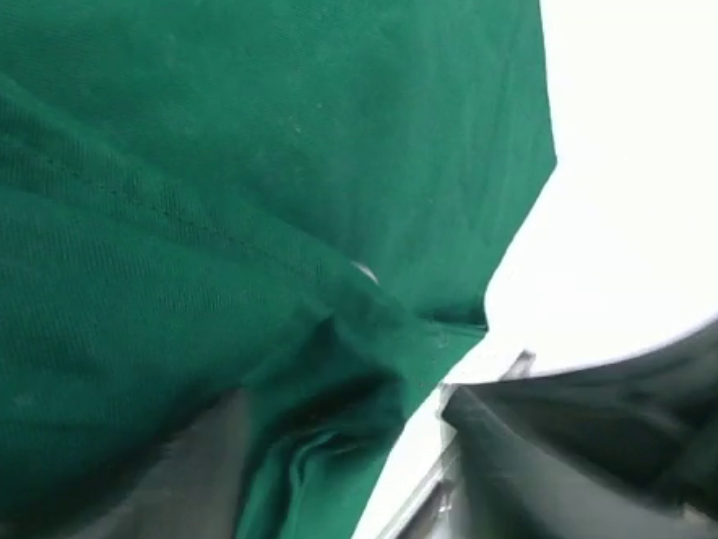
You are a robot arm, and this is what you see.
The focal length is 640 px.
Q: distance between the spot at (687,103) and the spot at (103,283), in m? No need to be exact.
0.52m

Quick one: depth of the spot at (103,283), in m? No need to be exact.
0.11m

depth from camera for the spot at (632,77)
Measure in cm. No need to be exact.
52cm

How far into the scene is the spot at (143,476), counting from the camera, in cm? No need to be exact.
12cm

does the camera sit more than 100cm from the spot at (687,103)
no

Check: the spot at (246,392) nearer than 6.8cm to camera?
no

